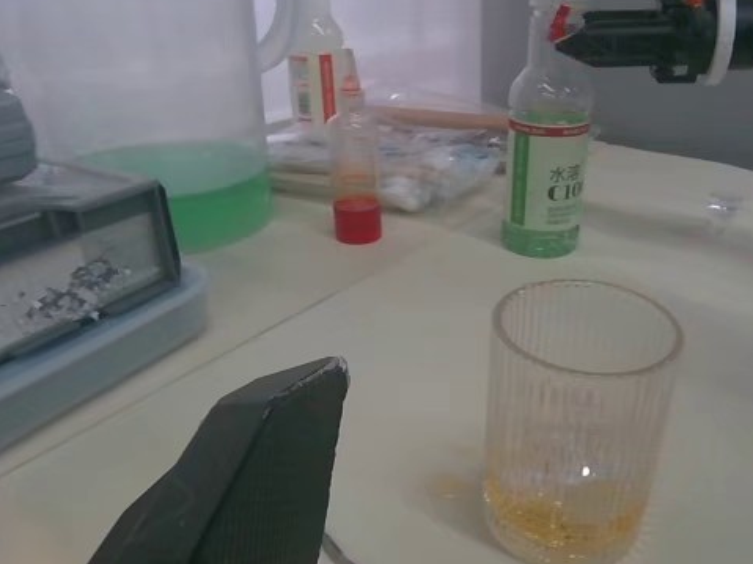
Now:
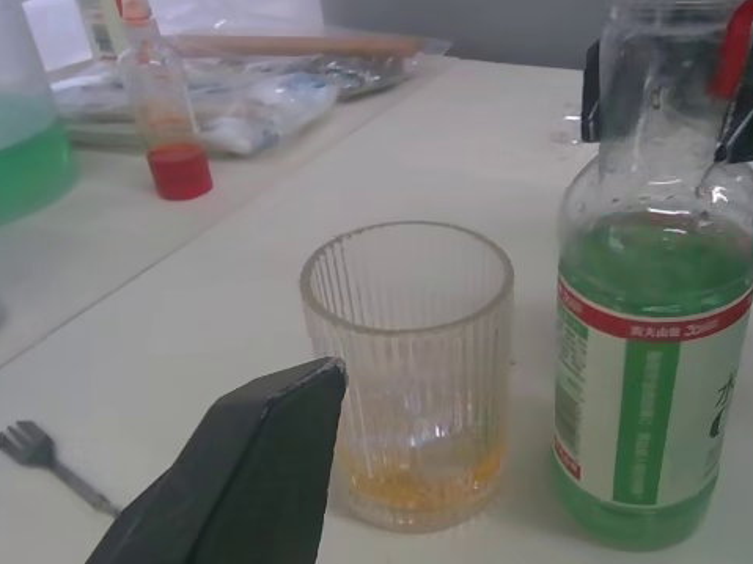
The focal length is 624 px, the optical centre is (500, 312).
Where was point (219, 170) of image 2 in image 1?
[388, 222]
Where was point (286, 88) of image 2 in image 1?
[456, 157]
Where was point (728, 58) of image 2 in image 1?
moved
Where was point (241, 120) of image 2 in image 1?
[413, 181]
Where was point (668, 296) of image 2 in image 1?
out of view
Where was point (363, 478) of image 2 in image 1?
[515, 509]
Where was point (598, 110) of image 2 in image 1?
moved
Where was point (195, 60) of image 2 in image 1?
[375, 127]
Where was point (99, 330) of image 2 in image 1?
[283, 347]
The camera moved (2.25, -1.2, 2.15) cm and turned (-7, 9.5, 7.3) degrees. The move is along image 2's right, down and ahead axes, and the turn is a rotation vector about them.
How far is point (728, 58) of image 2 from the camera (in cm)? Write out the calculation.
Match in image 1: it moved, so can't triangulate
Estimated depth ≈ 14.2 cm
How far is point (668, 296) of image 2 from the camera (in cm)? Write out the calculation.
Match in image 1: out of view, so can't triangulate
Estimated depth ≈ 16.2 cm
